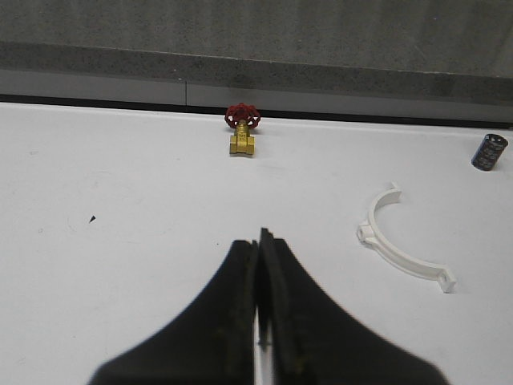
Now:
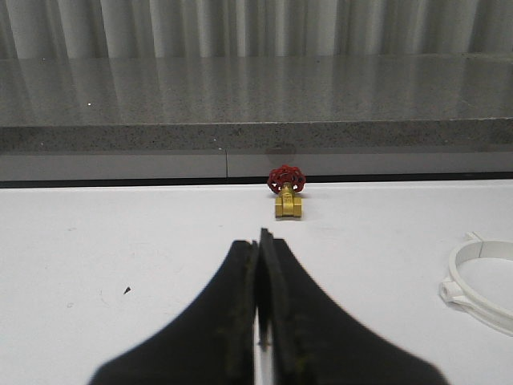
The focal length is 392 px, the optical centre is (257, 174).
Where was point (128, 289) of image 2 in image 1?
[93, 217]
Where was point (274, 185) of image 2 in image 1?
[230, 120]
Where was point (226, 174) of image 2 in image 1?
[184, 102]
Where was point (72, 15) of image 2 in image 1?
out of view
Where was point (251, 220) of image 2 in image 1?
[207, 156]
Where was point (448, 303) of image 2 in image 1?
[362, 242]
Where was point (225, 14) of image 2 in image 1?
out of view
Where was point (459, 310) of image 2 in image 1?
[369, 248]
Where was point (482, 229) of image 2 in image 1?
[405, 176]
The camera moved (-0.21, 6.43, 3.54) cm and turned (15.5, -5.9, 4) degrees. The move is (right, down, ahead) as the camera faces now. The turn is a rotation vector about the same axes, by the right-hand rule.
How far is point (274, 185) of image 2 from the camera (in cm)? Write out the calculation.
Same point in image 1: (230, 120)
Lens distortion: small
Without the rotation = (230, 120) rotated by (-15.5, 5.9, -4) degrees = (271, 227)
Disparity in y = 227 - 185 = 42 px
Pixels from centre = 227 - 174 = 53 px
Depth = (focal length · move down - pixels from centre · move ahead) / disparity = (392 · 6.43 - 53 · 3.54) / 42 = (2520.56 - 187.62) / 42 = 2332.94 / 42 = 55.5 cm
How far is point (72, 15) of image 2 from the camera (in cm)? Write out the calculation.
Same point in image 1: out of view, so can't triangulate
Depth by eye ≈ 105.6 cm
